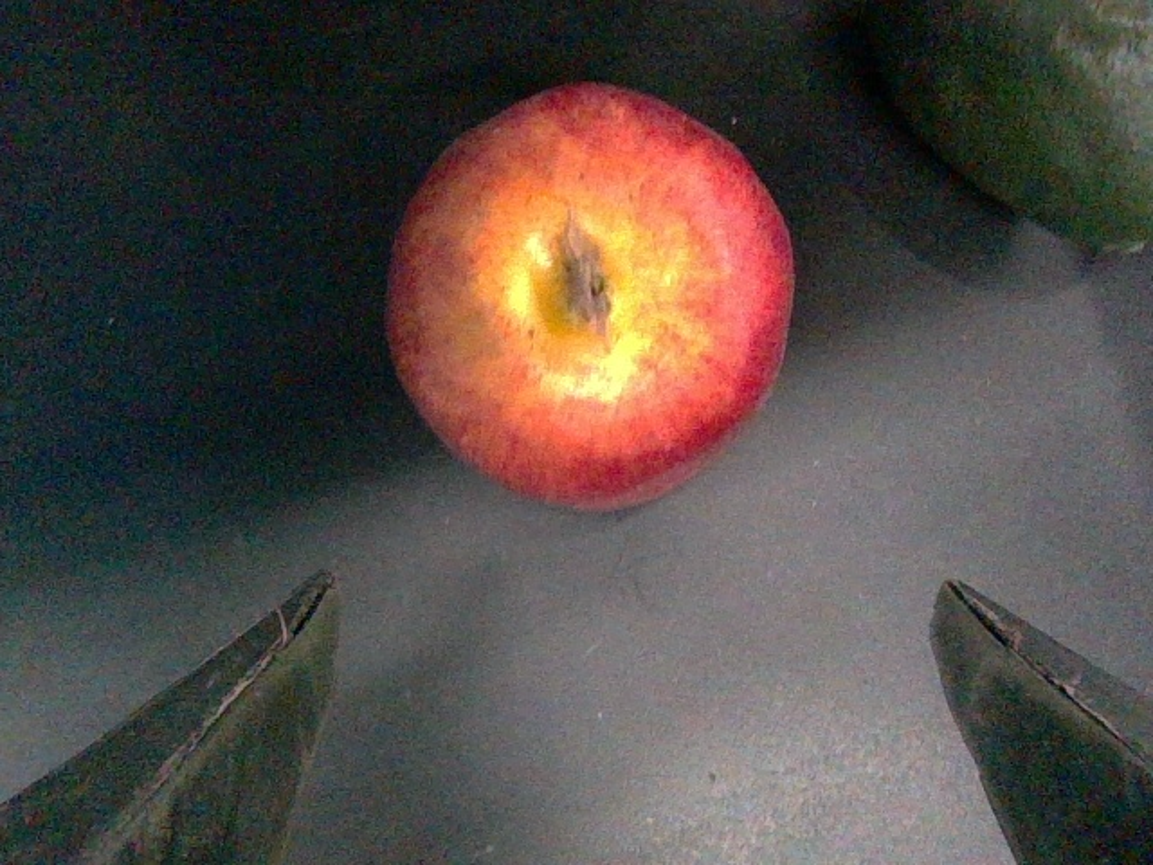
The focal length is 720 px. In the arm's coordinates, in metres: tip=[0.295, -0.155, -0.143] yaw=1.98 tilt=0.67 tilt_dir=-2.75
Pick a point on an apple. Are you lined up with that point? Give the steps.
Apple: pixel (590, 274)
Spot straight below the gripper: (604, 581)
Error right in the image: about -0.007 m
Error up in the image: about 0.048 m
Image right, in the arm's axes = (cos(yaw), sin(yaw)) = (cos(1.98), sin(1.98)) = (-0.398, 0.917)
Image up, in the arm's axes = (-sin(yaw), cos(yaw)) = (-0.917, -0.398)
Move = error right * image right + error up * image up = -0.007 * (-0.398, 0.917) + 0.048 * (-0.917, -0.398) = (-0.041, -0.026) m
Goal = tip + move = (0.295, -0.155) + (-0.041, -0.026) = (0.254, -0.181) m
Length of the move = sqrt((-0.041)^2 + (-0.026)^2) = 0.049 m
Lined up (within 0.02 m)? 0.049 >= 0.02, so no
